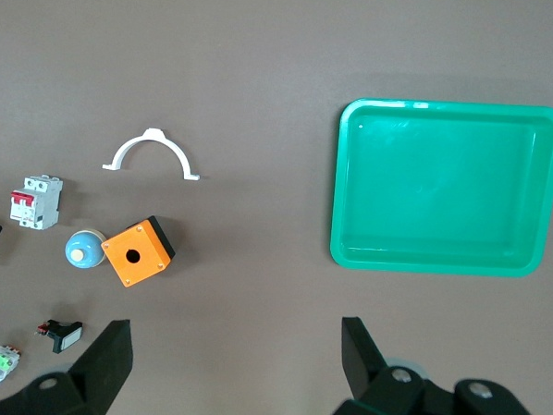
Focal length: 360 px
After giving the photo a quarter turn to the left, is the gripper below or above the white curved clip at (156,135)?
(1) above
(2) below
1
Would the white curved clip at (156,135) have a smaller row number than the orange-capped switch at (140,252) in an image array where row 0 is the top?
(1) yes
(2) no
1
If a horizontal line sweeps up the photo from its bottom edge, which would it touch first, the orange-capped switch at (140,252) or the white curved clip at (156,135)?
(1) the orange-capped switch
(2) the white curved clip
1
